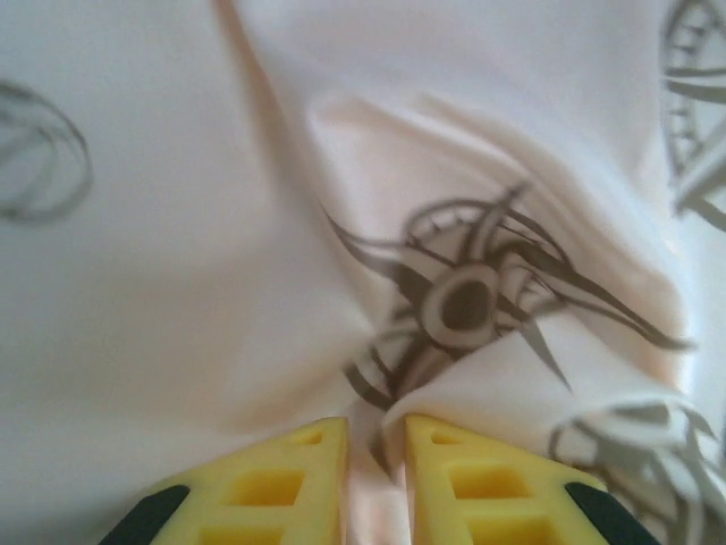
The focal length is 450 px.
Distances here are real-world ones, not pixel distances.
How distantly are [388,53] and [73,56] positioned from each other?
5.5 cm

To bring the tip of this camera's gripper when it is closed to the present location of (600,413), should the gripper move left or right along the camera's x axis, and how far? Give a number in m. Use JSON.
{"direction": "right", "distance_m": 0.044}

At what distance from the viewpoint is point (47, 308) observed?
6.1 cm

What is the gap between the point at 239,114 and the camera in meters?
0.074

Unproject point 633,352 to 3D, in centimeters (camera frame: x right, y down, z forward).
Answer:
(6.2, 1.8, 10.2)

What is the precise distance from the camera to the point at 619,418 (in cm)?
8.7

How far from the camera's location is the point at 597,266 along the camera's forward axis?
10.1cm

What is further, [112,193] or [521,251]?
[521,251]

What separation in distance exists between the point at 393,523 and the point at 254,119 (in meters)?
0.086

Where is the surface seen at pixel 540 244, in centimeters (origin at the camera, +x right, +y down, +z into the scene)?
(3.9, -0.6, 10.0)

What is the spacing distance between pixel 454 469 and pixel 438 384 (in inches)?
0.85

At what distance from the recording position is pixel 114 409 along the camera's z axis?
0.069m

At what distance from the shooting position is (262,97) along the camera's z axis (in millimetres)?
76

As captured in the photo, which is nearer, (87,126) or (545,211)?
(87,126)

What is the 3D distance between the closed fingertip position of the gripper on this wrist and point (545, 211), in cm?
6.2

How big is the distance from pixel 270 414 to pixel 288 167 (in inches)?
1.88

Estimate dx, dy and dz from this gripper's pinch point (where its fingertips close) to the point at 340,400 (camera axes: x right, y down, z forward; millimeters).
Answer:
(-7, -8, 1)

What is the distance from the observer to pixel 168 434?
0.250ft

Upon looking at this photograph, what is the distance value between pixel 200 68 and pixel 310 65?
2.0 centimetres

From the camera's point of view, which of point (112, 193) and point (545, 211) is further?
point (545, 211)

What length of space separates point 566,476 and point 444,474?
0.058ft

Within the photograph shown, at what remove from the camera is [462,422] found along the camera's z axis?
0.285 feet

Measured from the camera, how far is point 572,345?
95mm

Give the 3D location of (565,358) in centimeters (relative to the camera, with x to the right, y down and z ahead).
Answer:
(4.1, 1.8, 9.2)
